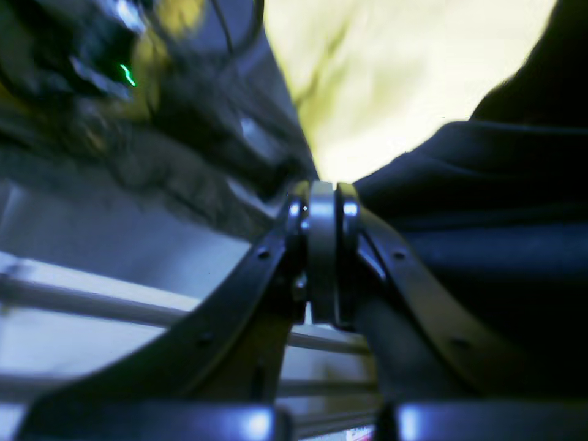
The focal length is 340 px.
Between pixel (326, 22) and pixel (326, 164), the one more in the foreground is pixel (326, 164).
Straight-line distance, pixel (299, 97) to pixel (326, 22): 10.4 cm.
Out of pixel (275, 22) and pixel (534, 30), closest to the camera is pixel (534, 30).
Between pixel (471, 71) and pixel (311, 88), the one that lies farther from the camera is pixel (311, 88).
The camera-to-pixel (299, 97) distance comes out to 37.6 cm.
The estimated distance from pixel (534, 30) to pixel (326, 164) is 19.1 cm.
